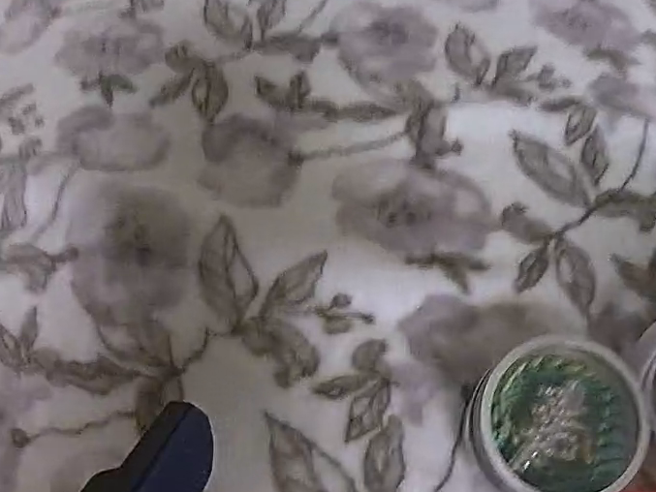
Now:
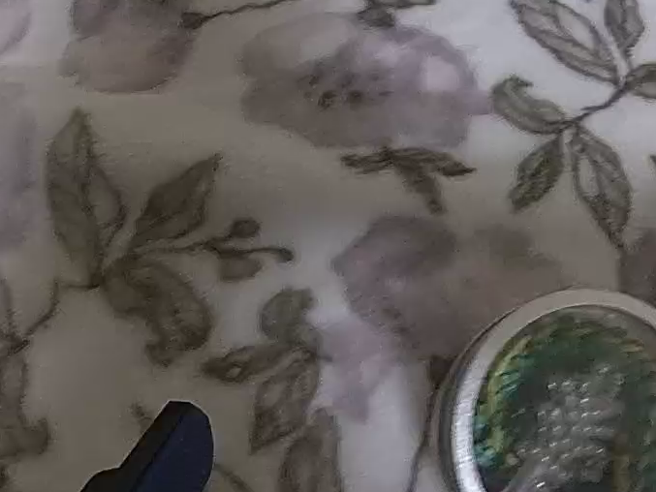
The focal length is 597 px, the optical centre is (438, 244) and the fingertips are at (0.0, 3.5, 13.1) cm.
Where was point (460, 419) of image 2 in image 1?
[483, 417]
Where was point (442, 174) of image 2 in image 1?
[469, 269]
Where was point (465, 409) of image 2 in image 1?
[486, 410]
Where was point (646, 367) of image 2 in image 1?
[601, 384]
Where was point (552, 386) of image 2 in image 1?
[539, 393]
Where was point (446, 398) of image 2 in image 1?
[474, 401]
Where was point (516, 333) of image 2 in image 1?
[515, 361]
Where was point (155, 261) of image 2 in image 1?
[279, 319]
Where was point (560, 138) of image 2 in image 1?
[547, 245]
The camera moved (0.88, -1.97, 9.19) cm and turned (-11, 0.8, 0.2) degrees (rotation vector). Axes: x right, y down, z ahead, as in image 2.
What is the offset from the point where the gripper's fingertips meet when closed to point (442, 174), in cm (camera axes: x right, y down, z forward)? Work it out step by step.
In image 1: (469, 269)
Lens distortion: small
Corrected for the turn = (469, 269) rotated by (11, -0.8, -0.2) degrees = (461, 154)
Disparity in y = 154 - 174 = -20 px
Pixels from centre = 154 - 244 = -90 px
Depth = (focal length * move down - pixels from centre * move ahead) / disparity = (597 * (-1.97) - (-90) * 9.19) / (-20) = (-1176.09 - (-827.1)) / (-20) = -348.99 / (-20) = 17.4 cm
Right of the camera = (x - centre x) * depth / focal length = (442 - 438) * 17.4 / 597 = 0.1 cm
Down from the camera = (y - centre y) * depth / focal length = (174 - 244) * 17.4 / 597 = -2.0 cm
From the fingertips = (right, down, depth) - fingertips = (0.1, -2.0, 17.4) - (0.0, 3.5, 13.1) = (0.1, -5.5, 4.3) cm
Between the fingers? no
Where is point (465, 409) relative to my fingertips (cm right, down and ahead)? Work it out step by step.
In image 1: (486, 410)
Lens distortion: small
Corrected for the turn = (486, 410) rotated by (11, -0.8, -0.2) degrees = (476, 291)
Disparity in y = 291 - 409 = -118 px
Pixels from centre = 291 - 244 = 47 px
Depth = (focal length * move down - pixels from centre * move ahead) / disparity = (597 * (-1.97) - 47 * 9.19) / (-118) = (-1176.09 - 431.93) / (-118) = -1608.02 / (-118) = 13.6 cm
Right of the camera = (x - centre x) * depth / focal length = (465 - 438) * 13.6 / 597 = 0.6 cm
Down from the camera = (y - centre y) * depth / focal length = (409 - 244) * 13.6 / 597 = 3.8 cm
From the fingertips = (right, down, depth) - fingertips = (0.6, 3.8, 13.6) - (0.0, 3.5, 13.1) = (0.6, 0.3, 0.5) cm
Between the fingers? yes
